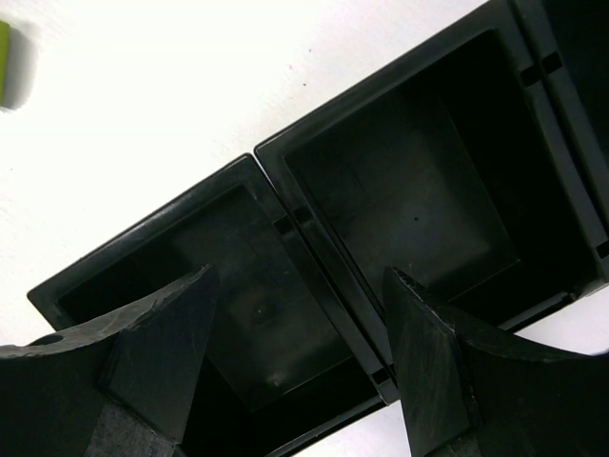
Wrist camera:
please estimate depth for the divider located at x=314, y=276
Measure in millimeters.
Answer:
approximately 172 millimetres
Can you tell me which is farther away, the surface at x=193, y=117 or the black tray located at x=144, y=233?
Answer:
the surface at x=193, y=117
What's the camera-distance offset of the surface at x=35, y=125 beyond the surface at x=464, y=393? Measure in millimeters.
Answer:
approximately 156 millimetres
How far would I have to move to get from the black tray located at x=144, y=233 to the surface at x=193, y=117 in a straight line? Measure in millimeters.
Answer:
approximately 94 millimetres
I'd like the distance from the camera to the surface at x=401, y=153. Measure in millimeters.
Answer:
approximately 234 millimetres
